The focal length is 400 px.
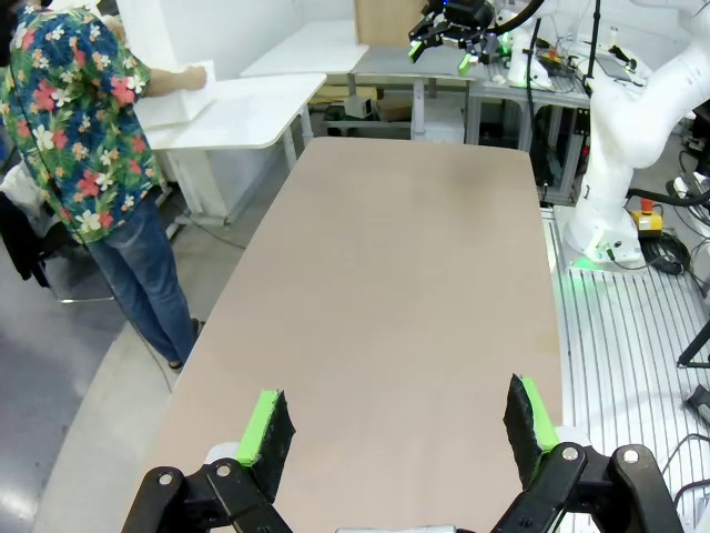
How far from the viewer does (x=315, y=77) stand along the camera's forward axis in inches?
59.66

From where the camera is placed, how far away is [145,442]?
1.40 meters

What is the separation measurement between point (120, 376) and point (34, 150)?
47.43 inches

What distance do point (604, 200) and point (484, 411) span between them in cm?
59.0

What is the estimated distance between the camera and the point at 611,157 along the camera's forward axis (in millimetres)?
716

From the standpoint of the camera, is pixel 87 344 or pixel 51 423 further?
pixel 87 344

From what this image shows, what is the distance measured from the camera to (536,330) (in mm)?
616

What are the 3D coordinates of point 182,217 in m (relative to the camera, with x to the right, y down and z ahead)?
(-1.123, -0.366, 2.411)

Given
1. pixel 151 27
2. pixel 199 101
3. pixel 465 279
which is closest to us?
pixel 465 279

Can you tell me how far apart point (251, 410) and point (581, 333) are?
2.204ft

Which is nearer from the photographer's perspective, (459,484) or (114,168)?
(459,484)

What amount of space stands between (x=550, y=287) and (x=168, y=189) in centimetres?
270.5

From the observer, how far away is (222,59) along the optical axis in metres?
2.02

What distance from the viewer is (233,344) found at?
0.65 m

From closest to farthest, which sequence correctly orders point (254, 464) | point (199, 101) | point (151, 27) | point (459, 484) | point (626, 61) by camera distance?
point (254, 464) → point (459, 484) → point (199, 101) → point (151, 27) → point (626, 61)

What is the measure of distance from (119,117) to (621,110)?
1216mm

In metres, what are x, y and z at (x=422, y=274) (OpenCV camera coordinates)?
(0.118, 0.002, 0.720)

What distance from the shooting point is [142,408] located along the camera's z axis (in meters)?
1.51

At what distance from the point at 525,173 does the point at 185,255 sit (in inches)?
74.14

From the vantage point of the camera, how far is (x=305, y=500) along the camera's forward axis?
1.530ft

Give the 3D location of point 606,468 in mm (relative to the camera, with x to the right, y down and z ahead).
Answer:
(66, 52, 83)

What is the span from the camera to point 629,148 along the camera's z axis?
0.62 m

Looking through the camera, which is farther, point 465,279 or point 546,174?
point 546,174
